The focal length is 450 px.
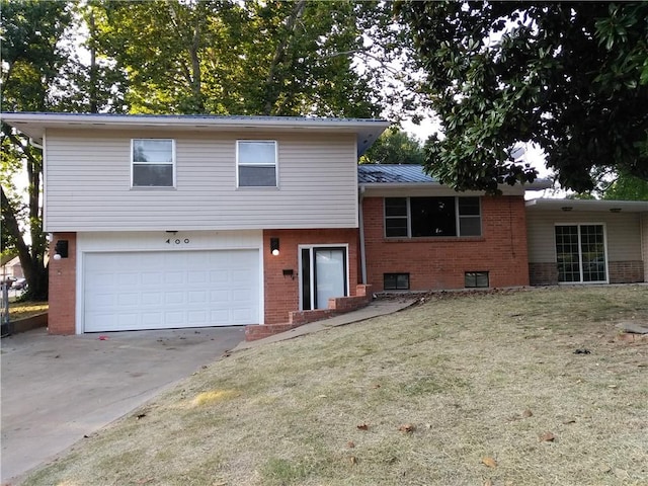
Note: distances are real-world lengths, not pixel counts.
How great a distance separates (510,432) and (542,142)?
16.0 feet

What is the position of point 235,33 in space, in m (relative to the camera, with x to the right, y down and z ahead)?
(-3.45, -8.15, 17.69)

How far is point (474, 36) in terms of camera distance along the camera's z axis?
630 centimetres

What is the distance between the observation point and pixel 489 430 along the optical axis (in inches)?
128

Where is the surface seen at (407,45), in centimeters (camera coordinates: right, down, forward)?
(311, -738, 1691)

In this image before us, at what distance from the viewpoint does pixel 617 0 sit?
4.53 m

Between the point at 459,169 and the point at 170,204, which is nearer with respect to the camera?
the point at 459,169

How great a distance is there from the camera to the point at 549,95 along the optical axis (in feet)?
18.4

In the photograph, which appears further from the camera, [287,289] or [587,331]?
[287,289]

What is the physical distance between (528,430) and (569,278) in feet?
41.2

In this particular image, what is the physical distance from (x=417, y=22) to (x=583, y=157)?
3.07m

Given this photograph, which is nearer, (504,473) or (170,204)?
(504,473)

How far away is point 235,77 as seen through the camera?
19.7 metres

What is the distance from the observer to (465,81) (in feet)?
19.8

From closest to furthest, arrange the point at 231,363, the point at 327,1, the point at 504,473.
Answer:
the point at 504,473 < the point at 231,363 < the point at 327,1

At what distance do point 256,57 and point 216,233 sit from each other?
10.8 meters

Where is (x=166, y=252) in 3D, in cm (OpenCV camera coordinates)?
(-402, 25, 1159)

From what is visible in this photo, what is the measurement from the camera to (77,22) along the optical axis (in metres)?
19.1

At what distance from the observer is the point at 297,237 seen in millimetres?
11820

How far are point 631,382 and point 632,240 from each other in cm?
1307

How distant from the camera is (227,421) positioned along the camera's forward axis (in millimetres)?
4211

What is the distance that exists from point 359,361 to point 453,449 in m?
2.50

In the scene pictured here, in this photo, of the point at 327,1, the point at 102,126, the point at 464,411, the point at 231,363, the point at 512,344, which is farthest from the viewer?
the point at 327,1
